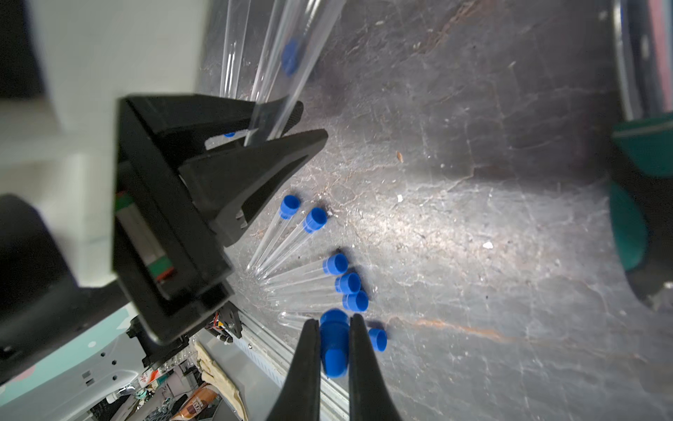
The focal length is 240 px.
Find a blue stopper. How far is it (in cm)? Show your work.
Position in the image: (291, 202)
Opposite edges: (282, 218), (295, 196)
Apparent size = √((295 - 282)² + (218 - 196)²) = 26 px
True size ≈ 2.2 cm
Distance = focal length × true size / apparent size = 240 × 2.2 / 26 = 20.3 cm
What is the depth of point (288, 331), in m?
0.318
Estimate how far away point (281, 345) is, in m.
0.354
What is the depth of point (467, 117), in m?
0.114
